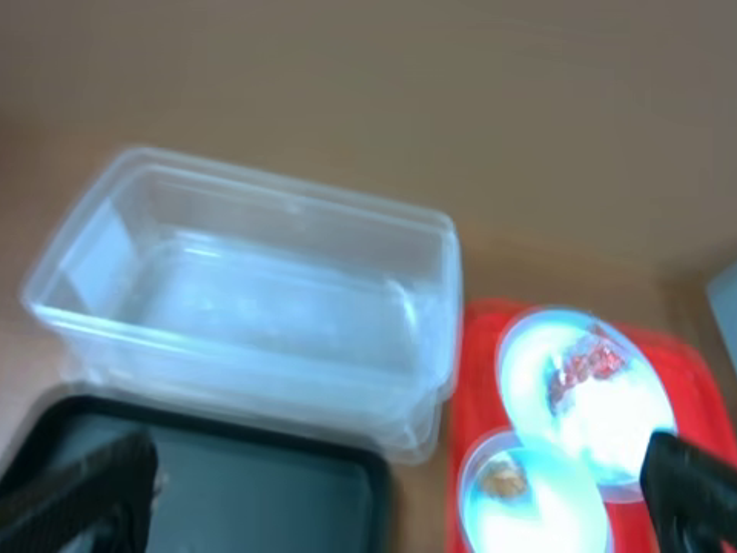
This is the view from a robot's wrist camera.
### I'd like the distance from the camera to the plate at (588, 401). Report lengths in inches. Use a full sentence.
From where the picture was taken, the plate at (588, 401) is about 19.4 in away.

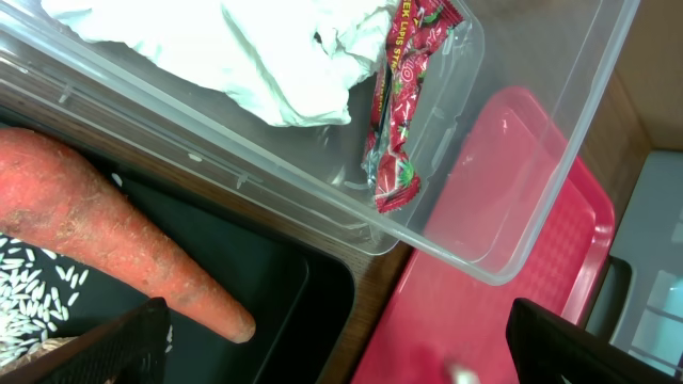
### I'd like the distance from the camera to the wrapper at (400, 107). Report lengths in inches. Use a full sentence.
From where the picture was taken, the wrapper at (400, 107) is about 8.3 in away.

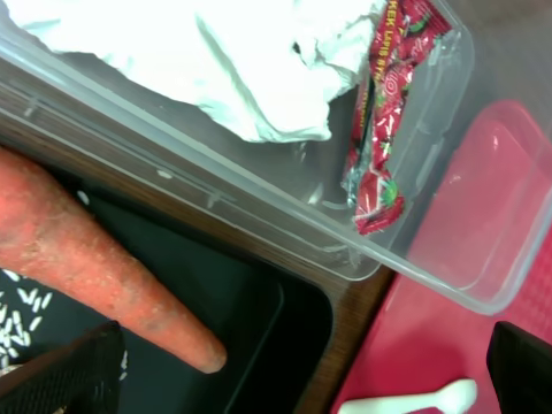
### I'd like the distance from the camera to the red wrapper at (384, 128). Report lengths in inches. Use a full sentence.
From where the picture was taken, the red wrapper at (384, 128) is about 8.2 in away.

